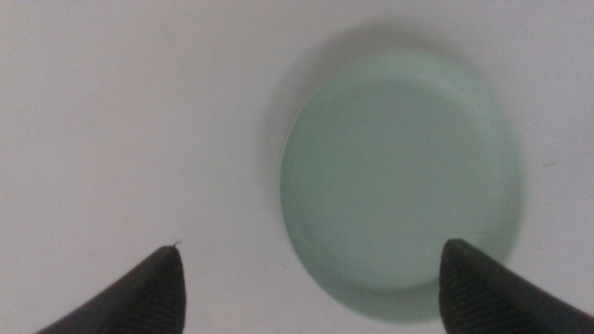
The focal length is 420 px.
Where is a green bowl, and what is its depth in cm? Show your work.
Position in the image: (399, 186)
Edges: (301, 262), (497, 104)
Span in the image = √((497 - 301)² + (262 - 104)²) = 252 px
Actual span ≈ 19.5 cm
Depth = focal length × actual span / span in the image = 420 × 19.5 / 252 = 32.5 cm
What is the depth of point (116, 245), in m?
0.273
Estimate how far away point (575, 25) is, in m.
0.358
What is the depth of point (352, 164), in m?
0.306
